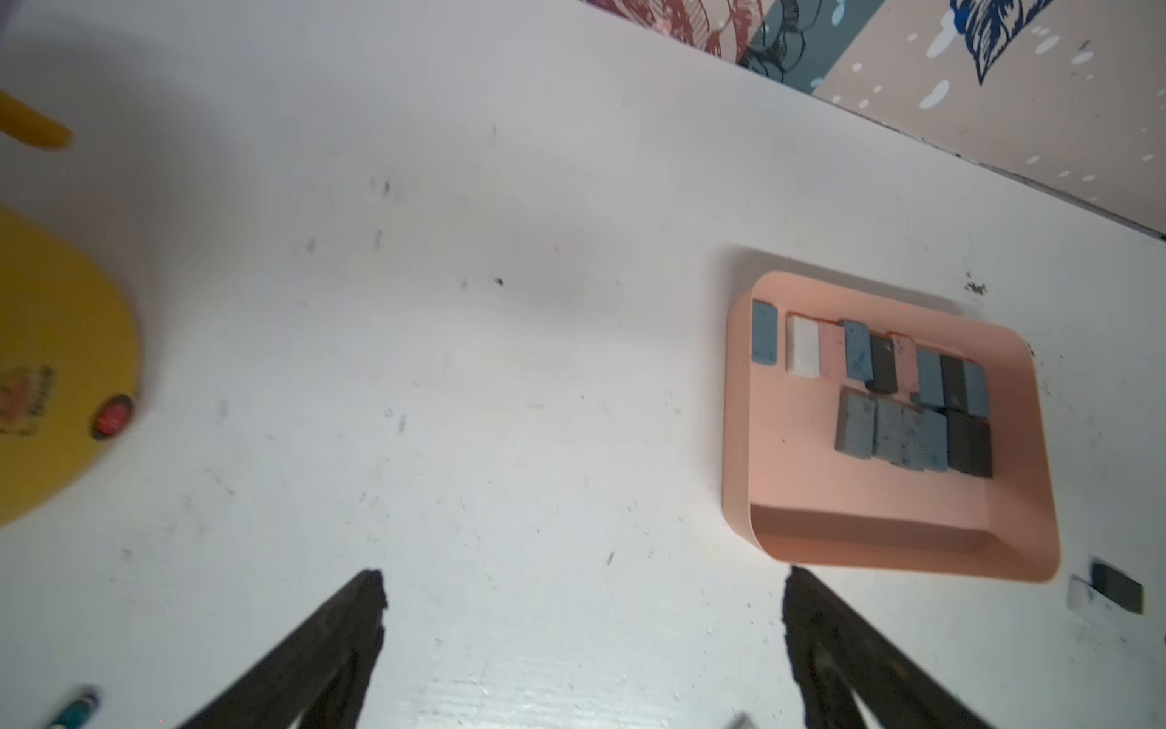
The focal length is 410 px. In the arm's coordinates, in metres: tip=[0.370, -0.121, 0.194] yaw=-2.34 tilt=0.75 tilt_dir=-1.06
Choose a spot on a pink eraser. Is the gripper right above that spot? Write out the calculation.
Pink eraser: at (832, 335)
Spot straight below the gripper: (508, 511)
Offset right in the image ≈ 0.257 m
Offset up in the image ≈ 0.122 m
Image right, in the arm's axes = (cos(yaw), sin(yaw)) = (cos(-2.34), sin(-2.34)) = (-0.696, -0.718)
Image up, in the arm's axes = (-sin(yaw), cos(yaw)) = (0.718, -0.696)
Move = offset right × image right + offset up × image up = 0.257 × (-0.696, -0.718) + 0.122 × (0.718, -0.696) = (-0.091, -0.269) m
New position = tip + move = (0.370, -0.121) + (-0.091, -0.269) = (0.279, -0.390) m
Length of the move = √((-0.091)² + (-0.269)²) = 0.284 m
Lined up (within 0.02 m)? 0.284 ≥ 0.02, so no
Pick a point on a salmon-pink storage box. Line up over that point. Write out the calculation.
Salmon-pink storage box: at (823, 507)
Spot straight below the gripper: (508, 511)
Offset right in the image ≈ 0.240 m
Offset up in the image ≈ -0.005 m
Image right, in the arm's axes = (cos(yaw), sin(yaw)) = (cos(-2.34), sin(-2.34)) = (-0.696, -0.718)
Image up, in the arm's axes = (-sin(yaw), cos(yaw)) = (0.718, -0.696)
Move = offset right × image right + offset up × image up = 0.240 × (-0.696, -0.718) + (-0.005) × (0.718, -0.696) = (-0.171, -0.169) m
New position = tip + move = (0.370, -0.121) + (-0.171, -0.169) = (0.199, -0.290) m
Length of the move = √((-0.171)² + (-0.169)²) = 0.240 m
Already lined up (within 0.02 m)? 0.240 ≥ 0.02, so no
